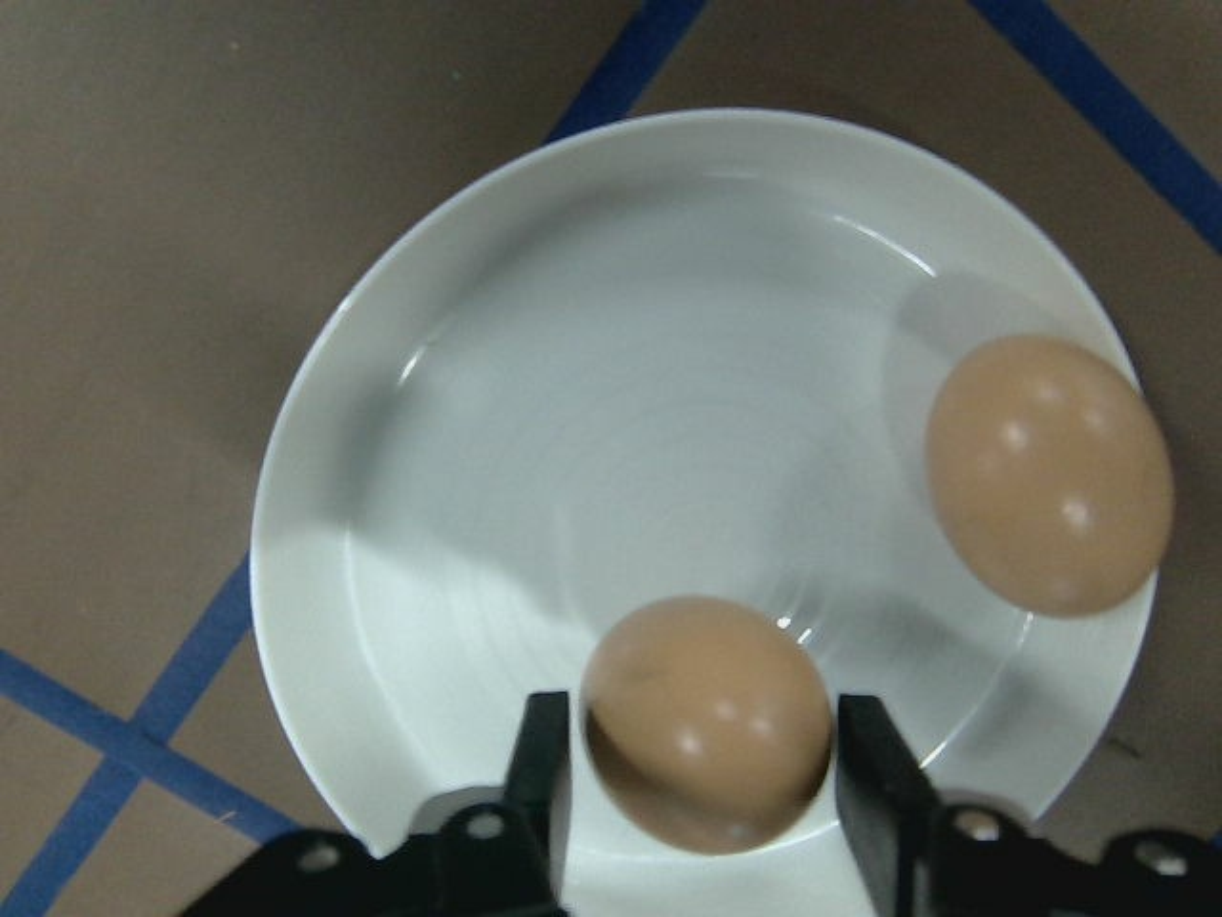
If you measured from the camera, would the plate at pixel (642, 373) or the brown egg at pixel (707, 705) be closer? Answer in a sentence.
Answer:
It's the brown egg.
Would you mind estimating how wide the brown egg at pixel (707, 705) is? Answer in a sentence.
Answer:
My estimate is 1.6 inches.
